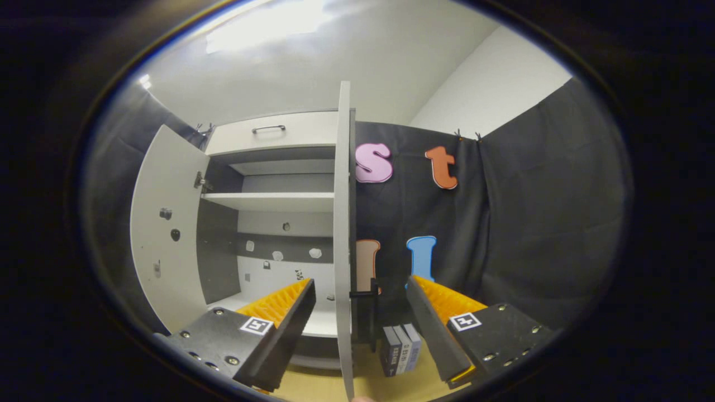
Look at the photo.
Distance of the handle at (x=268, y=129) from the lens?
19.0 inches
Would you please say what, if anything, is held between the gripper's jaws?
The gripper's jaws are open and do not appear to be holding anything.
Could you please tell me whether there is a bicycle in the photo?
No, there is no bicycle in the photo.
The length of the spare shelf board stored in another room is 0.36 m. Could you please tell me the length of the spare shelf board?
0.36 m
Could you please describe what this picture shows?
A fisheye view shows a two-jawed gripper in front of an open white cabinet with mostly bare shelves, beside dark fabric hung with colourful letter shapes.
